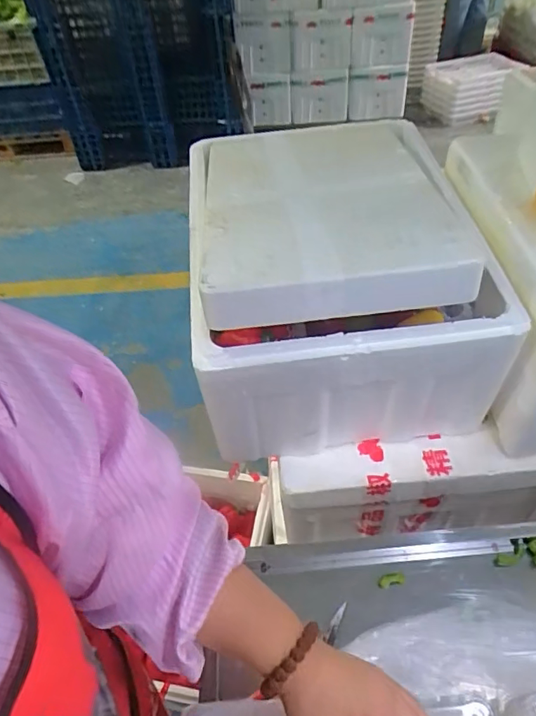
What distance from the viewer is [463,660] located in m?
0.461

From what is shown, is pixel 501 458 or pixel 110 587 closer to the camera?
pixel 110 587

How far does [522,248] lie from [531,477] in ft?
1.173

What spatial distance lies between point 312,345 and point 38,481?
1.354ft

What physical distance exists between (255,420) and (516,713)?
435mm

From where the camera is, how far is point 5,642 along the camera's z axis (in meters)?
0.209

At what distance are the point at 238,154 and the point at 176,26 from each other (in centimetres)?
196.3

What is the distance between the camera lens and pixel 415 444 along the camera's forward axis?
808mm

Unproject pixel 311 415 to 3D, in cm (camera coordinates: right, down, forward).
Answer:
(6.4, 8.3, 71.4)

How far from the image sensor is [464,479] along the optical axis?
2.524 ft

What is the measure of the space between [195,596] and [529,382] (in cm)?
55.7

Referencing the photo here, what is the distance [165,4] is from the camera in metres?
2.240

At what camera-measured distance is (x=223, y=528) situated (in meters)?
0.398

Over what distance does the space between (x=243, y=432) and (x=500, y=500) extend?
47.3cm

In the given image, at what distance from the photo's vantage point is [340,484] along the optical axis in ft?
2.516

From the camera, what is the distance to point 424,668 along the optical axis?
469mm

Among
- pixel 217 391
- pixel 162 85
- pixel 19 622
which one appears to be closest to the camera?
pixel 19 622

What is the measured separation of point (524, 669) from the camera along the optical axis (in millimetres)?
447

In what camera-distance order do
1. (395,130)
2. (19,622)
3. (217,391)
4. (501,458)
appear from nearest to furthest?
(19,622) → (217,391) → (501,458) → (395,130)

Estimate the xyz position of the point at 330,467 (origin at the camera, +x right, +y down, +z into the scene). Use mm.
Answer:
(101, 177, 792)

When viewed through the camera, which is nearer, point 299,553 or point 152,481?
point 152,481

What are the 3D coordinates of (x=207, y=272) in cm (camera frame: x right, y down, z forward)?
(-7.1, -10.1, 59.7)

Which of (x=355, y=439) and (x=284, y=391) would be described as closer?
(x=284, y=391)
